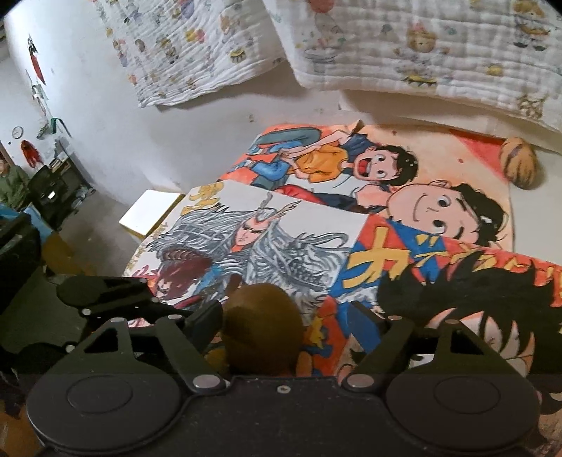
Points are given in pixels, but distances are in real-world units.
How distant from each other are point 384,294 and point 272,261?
0.344 feet

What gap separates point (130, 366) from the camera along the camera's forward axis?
0.06 meters

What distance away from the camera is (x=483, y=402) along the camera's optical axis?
36 millimetres

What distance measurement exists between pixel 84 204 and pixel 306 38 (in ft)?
13.93

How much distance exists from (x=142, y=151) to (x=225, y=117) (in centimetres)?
61.6

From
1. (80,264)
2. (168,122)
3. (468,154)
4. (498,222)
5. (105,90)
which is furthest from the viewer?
(80,264)

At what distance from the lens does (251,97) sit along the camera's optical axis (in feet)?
1.32

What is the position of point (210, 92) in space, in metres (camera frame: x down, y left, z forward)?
(-0.293, 0.144, 0.442)

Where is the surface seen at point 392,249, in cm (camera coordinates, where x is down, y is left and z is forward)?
(0.5, -9.1, 20.7)

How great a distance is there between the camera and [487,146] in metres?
0.23

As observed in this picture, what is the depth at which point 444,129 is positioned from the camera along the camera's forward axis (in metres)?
0.26

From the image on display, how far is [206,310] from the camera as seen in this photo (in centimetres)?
12.2

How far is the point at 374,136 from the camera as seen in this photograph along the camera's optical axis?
31.8 centimetres

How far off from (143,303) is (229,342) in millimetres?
86

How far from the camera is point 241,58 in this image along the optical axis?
0.30 m

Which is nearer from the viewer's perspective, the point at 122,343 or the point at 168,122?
the point at 122,343

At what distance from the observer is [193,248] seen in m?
0.28

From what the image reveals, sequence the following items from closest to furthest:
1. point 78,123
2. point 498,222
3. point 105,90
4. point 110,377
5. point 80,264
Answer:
point 110,377, point 498,222, point 105,90, point 78,123, point 80,264

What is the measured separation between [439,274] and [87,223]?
3.48m

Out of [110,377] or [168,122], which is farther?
[168,122]

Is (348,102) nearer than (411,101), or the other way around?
(411,101)

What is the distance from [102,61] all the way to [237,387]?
3.212ft

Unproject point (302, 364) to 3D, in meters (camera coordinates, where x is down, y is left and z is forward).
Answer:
(0.086, -0.013, 0.172)
